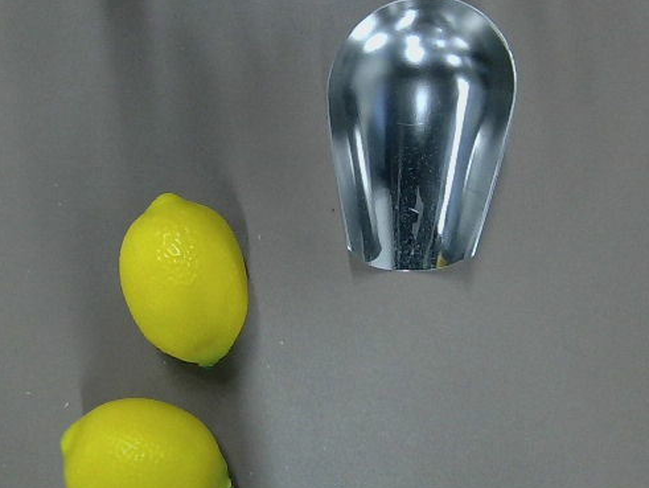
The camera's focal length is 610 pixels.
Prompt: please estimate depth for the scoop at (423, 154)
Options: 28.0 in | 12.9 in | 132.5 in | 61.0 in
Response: 12.9 in

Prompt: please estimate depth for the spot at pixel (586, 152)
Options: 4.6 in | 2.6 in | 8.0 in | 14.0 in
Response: 14.0 in

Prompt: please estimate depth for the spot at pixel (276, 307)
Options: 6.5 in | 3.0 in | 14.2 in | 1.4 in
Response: 14.2 in

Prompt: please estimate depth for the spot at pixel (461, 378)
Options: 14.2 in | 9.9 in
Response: 14.2 in

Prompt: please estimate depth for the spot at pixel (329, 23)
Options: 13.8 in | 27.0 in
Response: 13.8 in

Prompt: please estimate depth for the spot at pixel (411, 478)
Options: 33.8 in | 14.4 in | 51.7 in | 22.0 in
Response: 14.4 in

